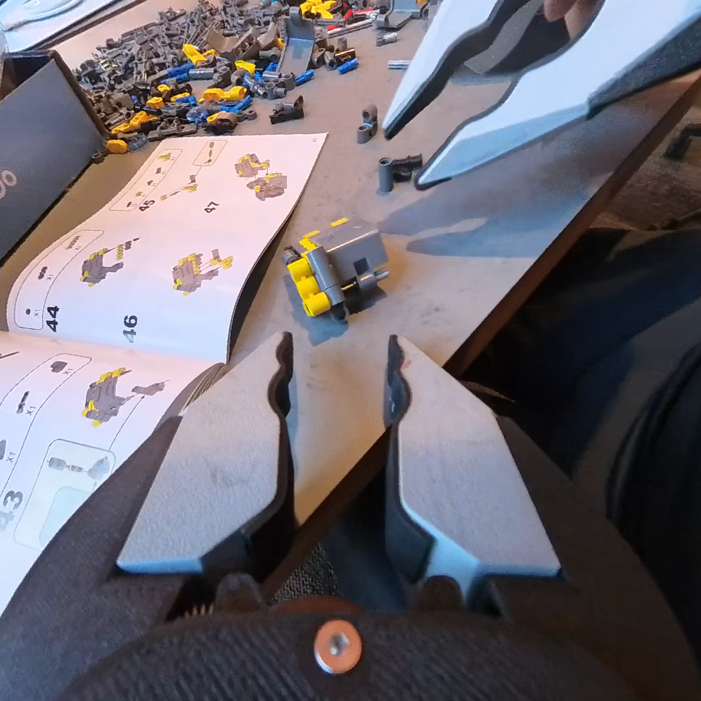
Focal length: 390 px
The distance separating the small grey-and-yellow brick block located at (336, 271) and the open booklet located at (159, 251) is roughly 10.2cm.
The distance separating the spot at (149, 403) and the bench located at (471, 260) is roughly 15.1cm.
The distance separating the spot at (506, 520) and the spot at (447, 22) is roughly 17.5cm.
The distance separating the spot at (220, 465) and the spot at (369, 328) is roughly 10.6cm.
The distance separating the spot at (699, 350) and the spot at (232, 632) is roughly 27.8cm.
